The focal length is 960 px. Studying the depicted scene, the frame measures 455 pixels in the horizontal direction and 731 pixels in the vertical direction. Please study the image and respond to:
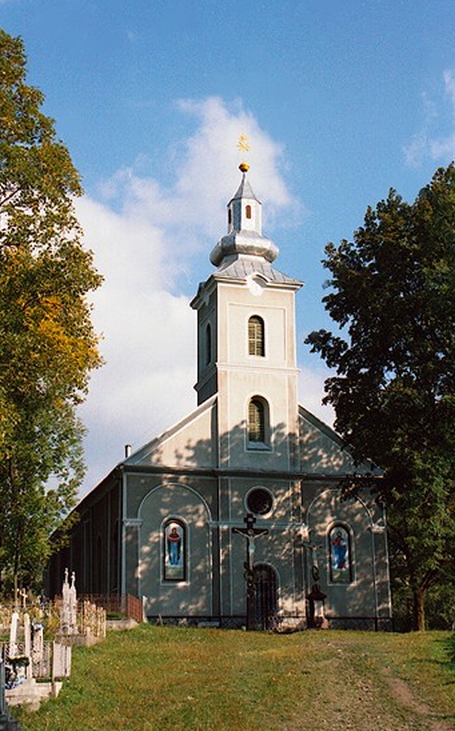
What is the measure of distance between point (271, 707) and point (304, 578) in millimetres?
21595

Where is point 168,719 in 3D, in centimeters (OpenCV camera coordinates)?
(-88, 530, 1445)

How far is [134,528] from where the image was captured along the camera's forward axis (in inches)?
1391

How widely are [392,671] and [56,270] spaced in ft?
37.9

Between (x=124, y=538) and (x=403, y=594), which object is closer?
(x=124, y=538)

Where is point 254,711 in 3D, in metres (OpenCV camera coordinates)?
(0.42, 5.41, 15.06)

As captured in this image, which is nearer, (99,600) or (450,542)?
(450,542)

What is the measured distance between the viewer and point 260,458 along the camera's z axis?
3745cm

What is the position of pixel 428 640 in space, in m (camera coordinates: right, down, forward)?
(5.14, 7.03, 24.59)

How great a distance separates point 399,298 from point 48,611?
46.7ft

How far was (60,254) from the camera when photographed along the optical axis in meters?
22.8

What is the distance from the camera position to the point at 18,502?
34.8 metres

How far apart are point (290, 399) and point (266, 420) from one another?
1.33 m

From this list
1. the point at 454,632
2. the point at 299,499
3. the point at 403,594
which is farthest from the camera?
the point at 403,594

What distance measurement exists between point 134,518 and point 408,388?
38.6 feet

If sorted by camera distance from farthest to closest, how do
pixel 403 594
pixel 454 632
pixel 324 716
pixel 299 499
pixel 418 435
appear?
pixel 403 594
pixel 299 499
pixel 418 435
pixel 454 632
pixel 324 716

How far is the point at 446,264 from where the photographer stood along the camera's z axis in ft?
91.1

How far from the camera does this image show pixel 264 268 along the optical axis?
40633 millimetres

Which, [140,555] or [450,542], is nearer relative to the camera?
[450,542]

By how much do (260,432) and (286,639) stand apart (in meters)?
12.3

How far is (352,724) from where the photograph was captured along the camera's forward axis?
1428 cm

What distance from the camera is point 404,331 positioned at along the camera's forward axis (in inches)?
1183

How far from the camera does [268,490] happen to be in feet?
121
